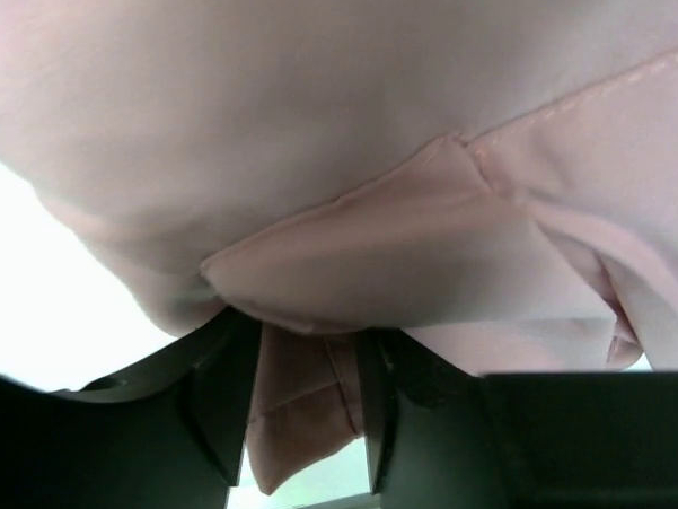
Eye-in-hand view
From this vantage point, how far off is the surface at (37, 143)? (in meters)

0.097

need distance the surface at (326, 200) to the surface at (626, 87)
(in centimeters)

7.5

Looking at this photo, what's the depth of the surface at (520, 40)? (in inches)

3.7

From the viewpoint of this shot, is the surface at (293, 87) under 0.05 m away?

No

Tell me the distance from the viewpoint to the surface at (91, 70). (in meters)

0.088

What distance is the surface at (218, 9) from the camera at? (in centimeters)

8.4

